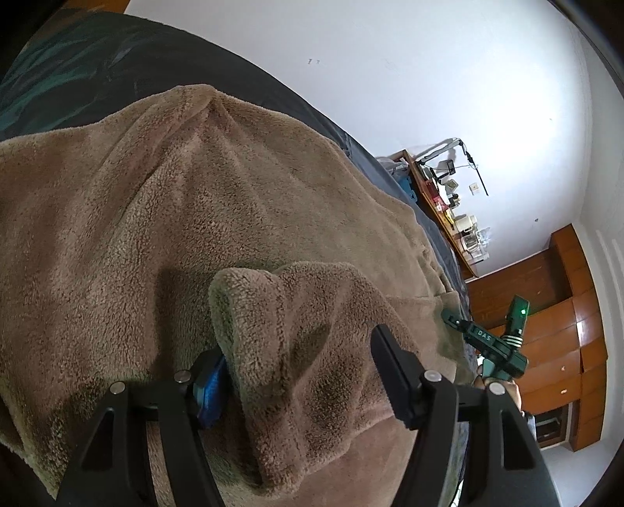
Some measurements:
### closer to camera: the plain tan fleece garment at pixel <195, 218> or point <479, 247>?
The plain tan fleece garment at pixel <195, 218>.

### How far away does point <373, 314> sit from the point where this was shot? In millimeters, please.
145 millimeters.

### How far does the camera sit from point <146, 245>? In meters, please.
0.096 meters.

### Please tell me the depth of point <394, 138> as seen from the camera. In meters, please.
1.527 meters.

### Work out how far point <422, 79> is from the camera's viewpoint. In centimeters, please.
109.3 centimeters.

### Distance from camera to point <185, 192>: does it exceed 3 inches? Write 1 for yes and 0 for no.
1

